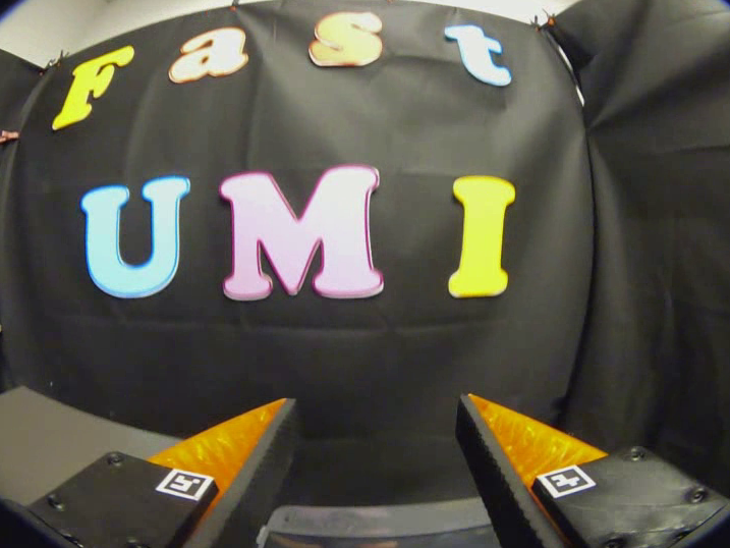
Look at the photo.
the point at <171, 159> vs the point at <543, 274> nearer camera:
The point at <171, 159>.
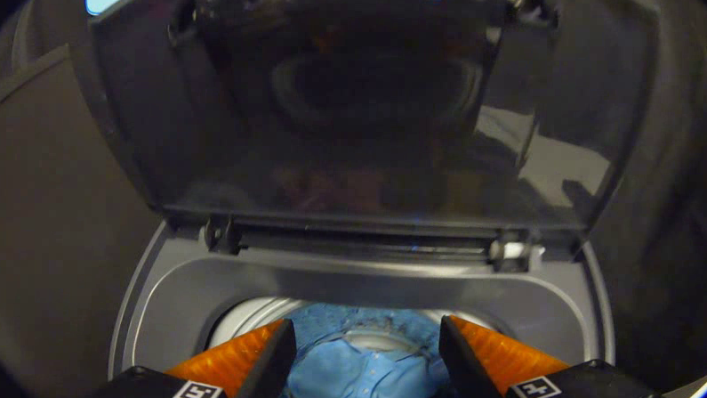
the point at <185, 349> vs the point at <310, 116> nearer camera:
The point at <310, 116>.
